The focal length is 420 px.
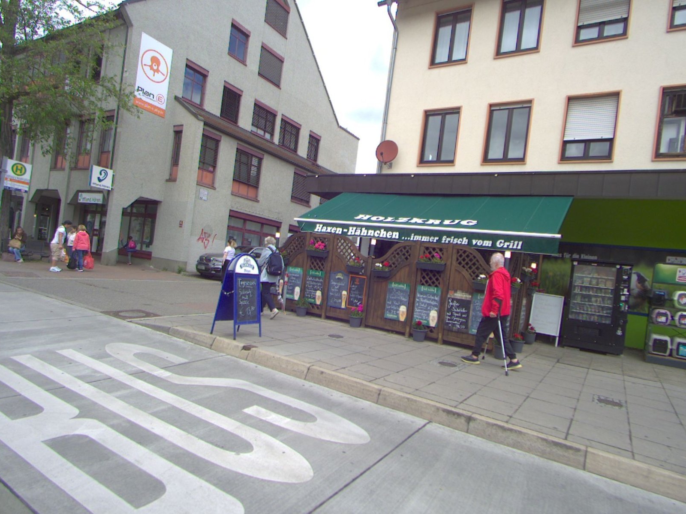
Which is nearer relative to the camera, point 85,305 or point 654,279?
point 85,305

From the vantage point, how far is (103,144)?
19.0m

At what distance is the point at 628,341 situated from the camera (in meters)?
10.0

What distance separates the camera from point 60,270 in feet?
45.2

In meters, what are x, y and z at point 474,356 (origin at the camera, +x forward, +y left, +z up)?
(6.69, -2.10, -1.53)

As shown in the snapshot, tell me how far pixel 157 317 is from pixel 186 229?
462 inches

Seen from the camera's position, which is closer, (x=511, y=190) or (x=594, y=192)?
(x=594, y=192)

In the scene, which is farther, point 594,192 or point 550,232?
point 594,192

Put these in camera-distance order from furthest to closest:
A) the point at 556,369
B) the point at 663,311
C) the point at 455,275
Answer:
the point at 663,311
the point at 455,275
the point at 556,369

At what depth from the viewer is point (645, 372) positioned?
7646 millimetres

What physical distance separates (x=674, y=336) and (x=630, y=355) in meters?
1.24

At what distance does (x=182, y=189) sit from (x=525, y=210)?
1506 cm

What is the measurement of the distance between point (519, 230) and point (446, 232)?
1322 millimetres

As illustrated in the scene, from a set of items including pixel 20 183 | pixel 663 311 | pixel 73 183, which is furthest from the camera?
pixel 73 183

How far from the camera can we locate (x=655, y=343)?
9105mm

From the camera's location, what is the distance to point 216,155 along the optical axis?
2029 centimetres

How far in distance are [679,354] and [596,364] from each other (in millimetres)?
2261

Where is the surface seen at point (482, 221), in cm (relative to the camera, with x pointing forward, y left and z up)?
(857, -282, 69)

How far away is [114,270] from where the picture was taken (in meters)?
16.5

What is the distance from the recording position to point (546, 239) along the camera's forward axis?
740cm

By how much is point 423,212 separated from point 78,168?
17.8 m

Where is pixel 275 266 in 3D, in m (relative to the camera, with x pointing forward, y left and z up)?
(8.88, 1.42, -0.19)

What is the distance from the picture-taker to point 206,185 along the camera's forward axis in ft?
65.6
